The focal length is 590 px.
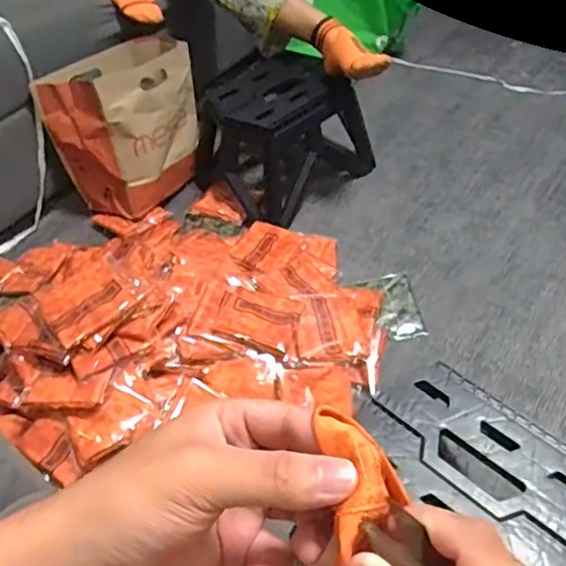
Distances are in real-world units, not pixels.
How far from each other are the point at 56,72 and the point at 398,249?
75.6 centimetres

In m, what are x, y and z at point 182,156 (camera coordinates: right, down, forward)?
(-0.219, -0.277, 1.279)

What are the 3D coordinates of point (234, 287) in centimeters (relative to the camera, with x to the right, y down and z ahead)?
(-8.5, 0.8, 103.8)

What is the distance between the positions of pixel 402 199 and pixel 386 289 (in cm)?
27.6

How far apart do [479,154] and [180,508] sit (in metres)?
1.297

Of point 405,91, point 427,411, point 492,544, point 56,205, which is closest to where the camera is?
point 492,544

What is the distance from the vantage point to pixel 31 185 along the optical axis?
1242mm

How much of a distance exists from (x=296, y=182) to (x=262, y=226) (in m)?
0.127

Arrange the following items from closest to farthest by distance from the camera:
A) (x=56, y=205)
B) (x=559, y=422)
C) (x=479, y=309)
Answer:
(x=559, y=422), (x=479, y=309), (x=56, y=205)

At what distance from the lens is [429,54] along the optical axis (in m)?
1.671

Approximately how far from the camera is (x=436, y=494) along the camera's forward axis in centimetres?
63.5

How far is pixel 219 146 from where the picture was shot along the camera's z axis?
1243 mm

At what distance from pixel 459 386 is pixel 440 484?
0.127m

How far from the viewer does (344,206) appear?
4.187ft

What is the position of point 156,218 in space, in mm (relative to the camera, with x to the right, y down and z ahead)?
(-269, -136, 1242)

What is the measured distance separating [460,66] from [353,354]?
1.055 metres

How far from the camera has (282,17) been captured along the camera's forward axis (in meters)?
1.191

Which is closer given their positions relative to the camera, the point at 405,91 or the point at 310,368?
the point at 310,368

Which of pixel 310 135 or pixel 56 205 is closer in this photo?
pixel 310 135

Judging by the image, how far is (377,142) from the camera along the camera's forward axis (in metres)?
1.413

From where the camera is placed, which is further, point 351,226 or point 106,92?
point 351,226

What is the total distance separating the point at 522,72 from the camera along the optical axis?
61.03 inches

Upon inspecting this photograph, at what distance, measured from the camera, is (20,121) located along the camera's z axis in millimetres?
1154
